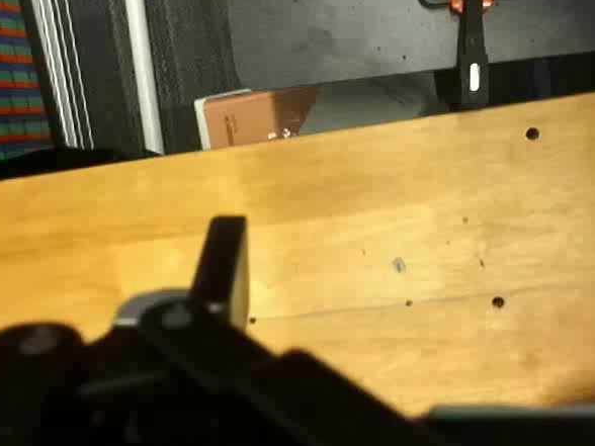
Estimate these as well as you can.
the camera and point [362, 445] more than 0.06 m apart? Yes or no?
Yes
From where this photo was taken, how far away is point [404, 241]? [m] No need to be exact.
0.58 m
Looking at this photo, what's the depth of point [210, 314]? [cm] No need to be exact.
12 cm
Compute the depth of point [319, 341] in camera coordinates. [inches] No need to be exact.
24 in
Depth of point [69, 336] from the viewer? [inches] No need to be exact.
4 in
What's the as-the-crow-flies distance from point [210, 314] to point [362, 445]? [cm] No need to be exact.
4 cm
